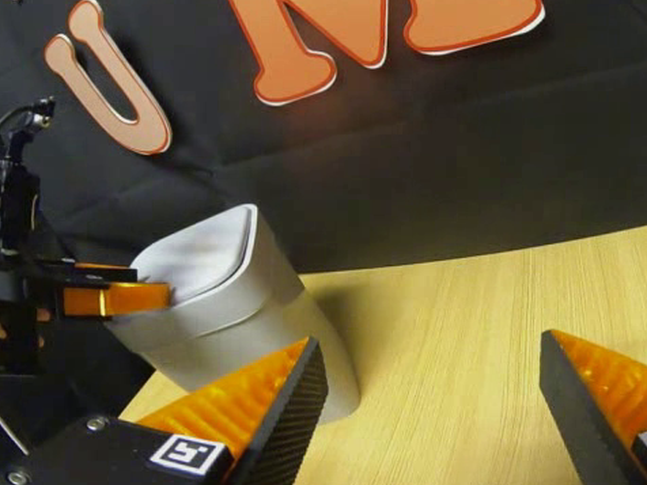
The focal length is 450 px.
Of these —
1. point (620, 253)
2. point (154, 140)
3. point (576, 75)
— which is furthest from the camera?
point (154, 140)

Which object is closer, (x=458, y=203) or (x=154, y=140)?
(x=458, y=203)

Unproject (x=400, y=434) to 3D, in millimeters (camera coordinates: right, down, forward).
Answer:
(74, 256, 457)

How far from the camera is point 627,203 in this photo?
485 millimetres

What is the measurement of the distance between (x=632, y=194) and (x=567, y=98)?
0.194 m

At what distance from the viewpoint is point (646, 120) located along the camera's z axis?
1.272 ft

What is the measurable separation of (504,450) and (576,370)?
352 millimetres

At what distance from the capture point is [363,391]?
0.535 metres

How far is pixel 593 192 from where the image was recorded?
49.0 centimetres

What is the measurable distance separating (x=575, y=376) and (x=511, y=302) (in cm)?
47.7

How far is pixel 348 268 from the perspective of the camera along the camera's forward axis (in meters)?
0.749

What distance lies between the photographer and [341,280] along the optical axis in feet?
2.517

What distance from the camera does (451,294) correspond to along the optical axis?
24.31 inches

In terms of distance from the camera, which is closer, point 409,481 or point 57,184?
point 409,481

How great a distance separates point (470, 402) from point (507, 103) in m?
0.394

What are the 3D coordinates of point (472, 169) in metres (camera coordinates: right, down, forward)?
(0.187, -0.103, 0.521)

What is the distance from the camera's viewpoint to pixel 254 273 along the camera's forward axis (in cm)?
42.9

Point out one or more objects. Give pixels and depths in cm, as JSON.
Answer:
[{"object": "desktop", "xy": [495, 390], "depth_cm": 44.8}, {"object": "bin", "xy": [229, 307], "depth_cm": 41.0}]
